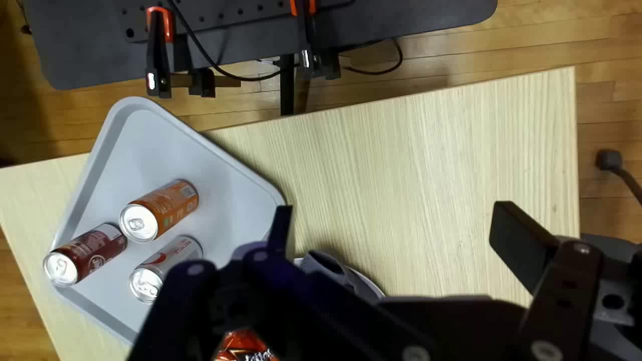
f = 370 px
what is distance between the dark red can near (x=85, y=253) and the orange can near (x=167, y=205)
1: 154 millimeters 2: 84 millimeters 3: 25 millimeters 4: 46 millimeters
1
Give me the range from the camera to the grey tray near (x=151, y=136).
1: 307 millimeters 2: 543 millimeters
2
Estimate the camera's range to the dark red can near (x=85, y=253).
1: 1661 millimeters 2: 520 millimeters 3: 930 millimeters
2
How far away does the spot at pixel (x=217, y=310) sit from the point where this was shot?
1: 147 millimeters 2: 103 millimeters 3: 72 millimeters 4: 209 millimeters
2
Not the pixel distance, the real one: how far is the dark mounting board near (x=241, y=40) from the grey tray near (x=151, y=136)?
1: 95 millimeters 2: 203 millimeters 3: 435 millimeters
2
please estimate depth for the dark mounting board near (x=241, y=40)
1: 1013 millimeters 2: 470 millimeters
2
